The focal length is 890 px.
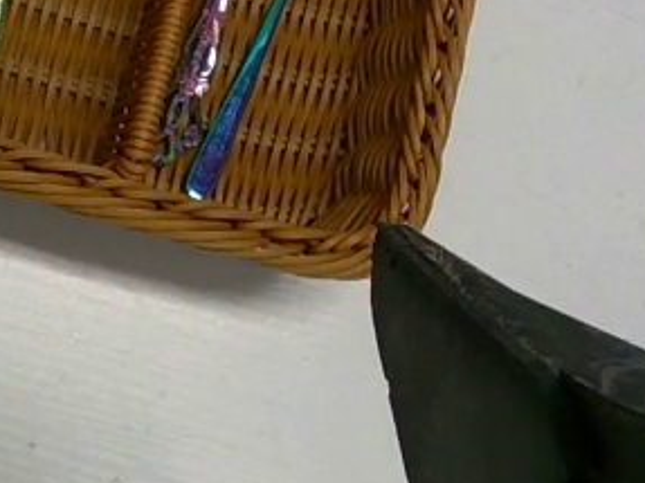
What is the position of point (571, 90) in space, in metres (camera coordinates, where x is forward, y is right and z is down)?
(0.421, 0.111, -0.069)

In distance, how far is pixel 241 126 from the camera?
344 mm

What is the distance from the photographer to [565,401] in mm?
85

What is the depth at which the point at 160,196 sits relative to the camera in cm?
27.7

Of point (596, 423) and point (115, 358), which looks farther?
point (115, 358)

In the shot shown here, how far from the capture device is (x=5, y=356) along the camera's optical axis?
310 mm

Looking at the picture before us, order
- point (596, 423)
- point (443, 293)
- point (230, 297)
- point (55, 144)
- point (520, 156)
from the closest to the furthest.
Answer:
point (596, 423)
point (443, 293)
point (55, 144)
point (230, 297)
point (520, 156)

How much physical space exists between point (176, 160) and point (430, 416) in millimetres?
224

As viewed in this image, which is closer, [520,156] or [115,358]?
[115,358]

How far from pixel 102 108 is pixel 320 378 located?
0.14 m

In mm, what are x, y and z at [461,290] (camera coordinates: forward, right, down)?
(115, 16, 6)

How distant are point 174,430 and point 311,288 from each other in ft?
0.25

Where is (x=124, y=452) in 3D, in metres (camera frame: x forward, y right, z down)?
(0.327, -0.073, 0.078)

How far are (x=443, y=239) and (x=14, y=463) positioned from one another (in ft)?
0.64

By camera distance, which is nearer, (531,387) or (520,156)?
(531,387)

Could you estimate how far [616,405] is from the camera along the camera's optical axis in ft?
0.26

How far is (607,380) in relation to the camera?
88mm

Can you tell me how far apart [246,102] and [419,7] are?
0.242ft

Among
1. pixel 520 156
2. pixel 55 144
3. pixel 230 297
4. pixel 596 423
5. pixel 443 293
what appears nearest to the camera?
pixel 596 423

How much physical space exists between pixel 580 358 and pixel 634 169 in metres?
0.36

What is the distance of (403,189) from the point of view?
0.31m

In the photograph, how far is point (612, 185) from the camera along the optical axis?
1.399 ft

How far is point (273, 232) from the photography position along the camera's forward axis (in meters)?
0.29
